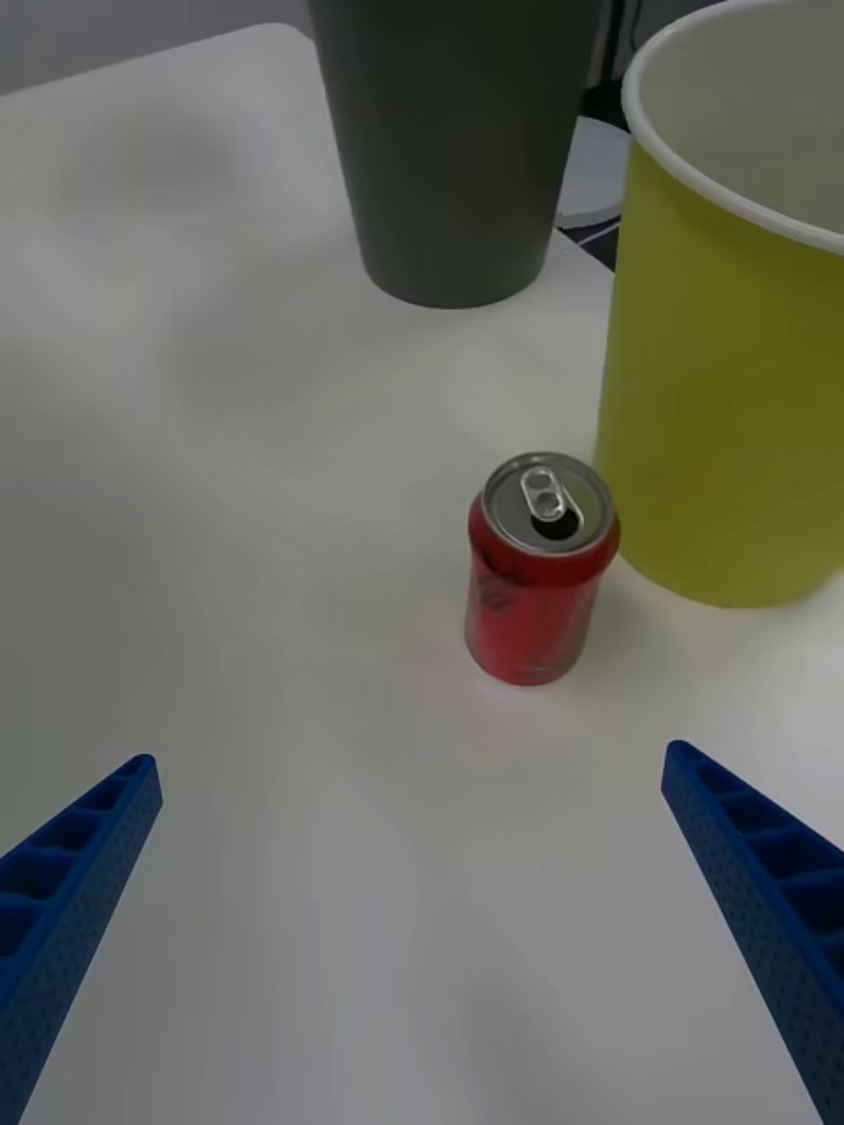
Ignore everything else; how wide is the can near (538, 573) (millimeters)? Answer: 55 millimeters
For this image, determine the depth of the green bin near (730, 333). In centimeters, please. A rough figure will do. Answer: 25 centimeters
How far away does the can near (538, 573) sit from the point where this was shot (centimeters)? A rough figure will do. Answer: 27 centimeters
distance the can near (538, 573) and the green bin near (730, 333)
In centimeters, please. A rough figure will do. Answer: 11 centimeters
